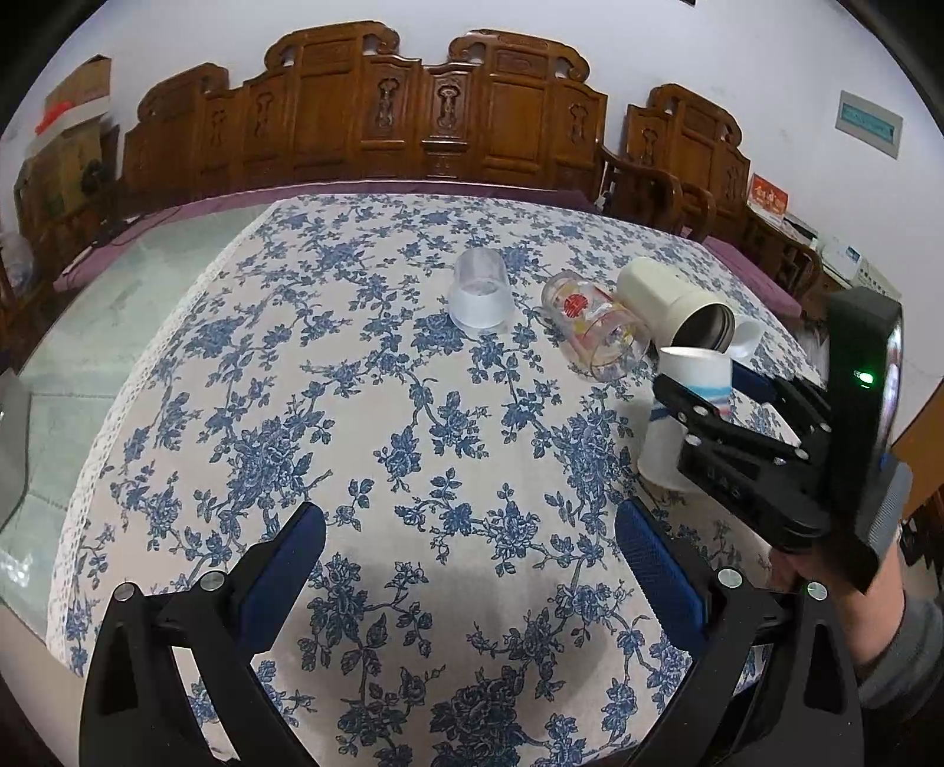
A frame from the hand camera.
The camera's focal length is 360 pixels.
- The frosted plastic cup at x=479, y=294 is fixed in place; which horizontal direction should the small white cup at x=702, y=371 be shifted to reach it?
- left
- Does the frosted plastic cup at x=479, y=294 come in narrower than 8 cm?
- yes
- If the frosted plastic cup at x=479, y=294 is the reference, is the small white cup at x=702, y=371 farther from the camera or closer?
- closer
